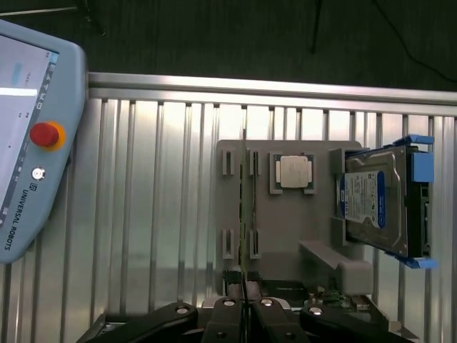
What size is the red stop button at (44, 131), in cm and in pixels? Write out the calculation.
Real span ≈ 2.9 cm
Edge pixels: (42, 147), (46, 123)
Span in the image = √((46 − 42)² + (147 − 123)²) = 24 px
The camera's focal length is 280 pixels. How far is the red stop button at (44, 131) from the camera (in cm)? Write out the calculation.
Depth = focal length × real span ÷ span in the image = 280 × 2.9 ÷ 24 = 33.8 cm
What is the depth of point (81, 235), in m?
0.39
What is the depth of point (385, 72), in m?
1.29
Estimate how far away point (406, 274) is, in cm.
40.7
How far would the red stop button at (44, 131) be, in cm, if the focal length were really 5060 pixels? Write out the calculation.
Depth = focal length × real span ÷ span in the image = 5060 × 2.9 ÷ 24 = 611.4 cm
